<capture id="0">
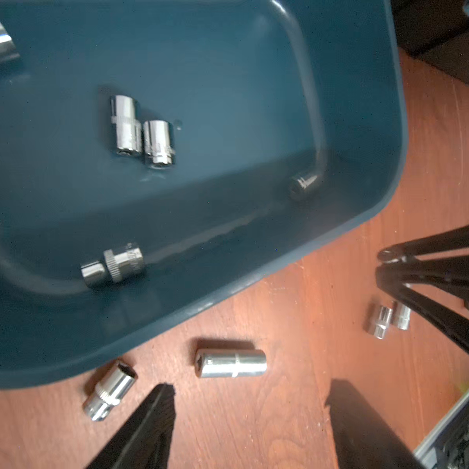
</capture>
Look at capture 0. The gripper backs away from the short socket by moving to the right.
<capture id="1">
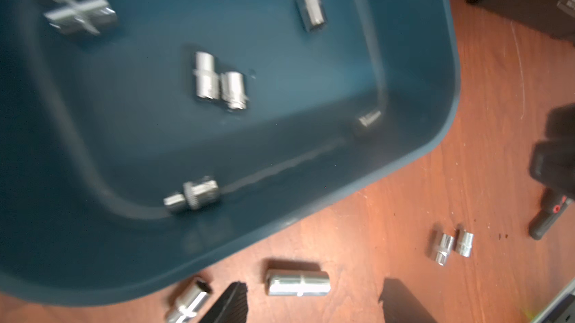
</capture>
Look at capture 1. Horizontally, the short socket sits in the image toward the left.
